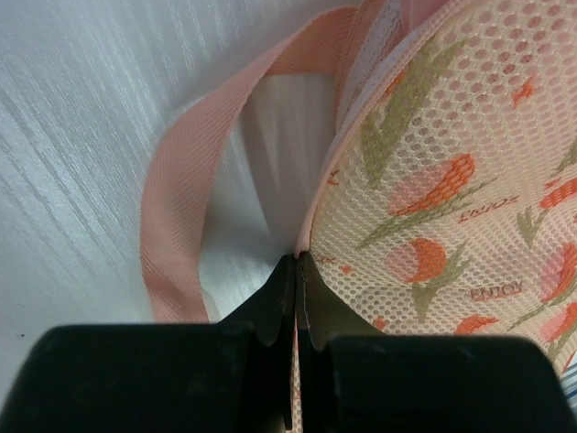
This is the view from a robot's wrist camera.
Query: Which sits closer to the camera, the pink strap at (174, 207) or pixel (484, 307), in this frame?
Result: pink strap at (174, 207)
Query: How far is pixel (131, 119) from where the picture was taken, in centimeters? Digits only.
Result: 9.8
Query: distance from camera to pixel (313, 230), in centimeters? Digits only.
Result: 12.2
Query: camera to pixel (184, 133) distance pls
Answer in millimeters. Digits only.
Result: 103
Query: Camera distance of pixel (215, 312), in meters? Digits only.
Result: 0.145
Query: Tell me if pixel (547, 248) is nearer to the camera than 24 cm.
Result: yes
